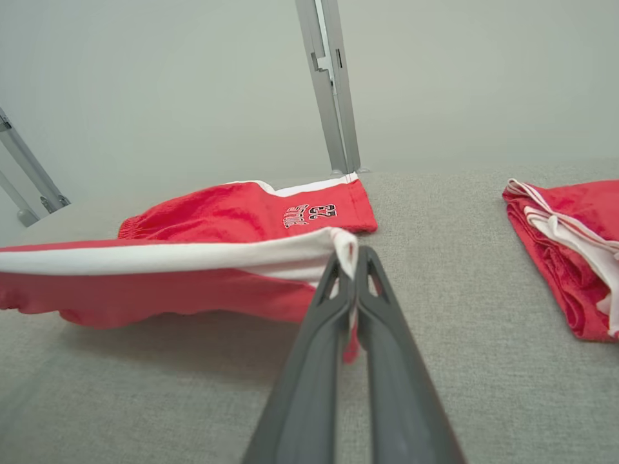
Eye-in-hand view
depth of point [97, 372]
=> about 274 millimetres
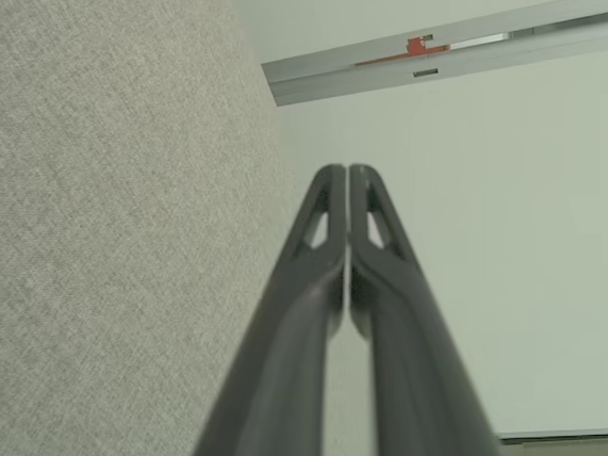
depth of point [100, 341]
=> about 216 millimetres
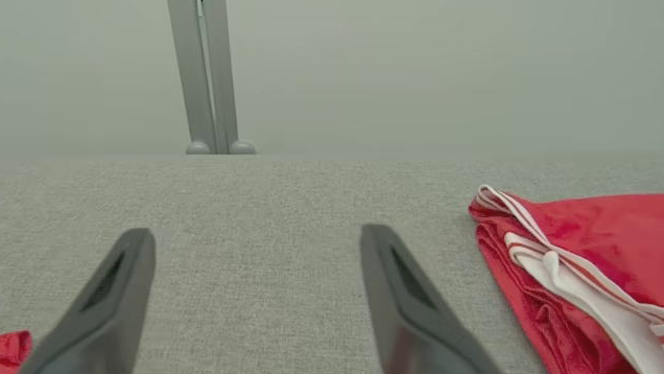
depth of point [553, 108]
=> about 737 millimetres
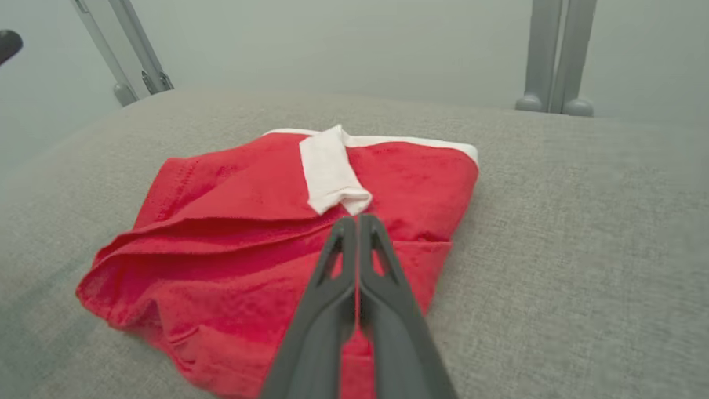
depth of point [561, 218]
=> about 215 millimetres
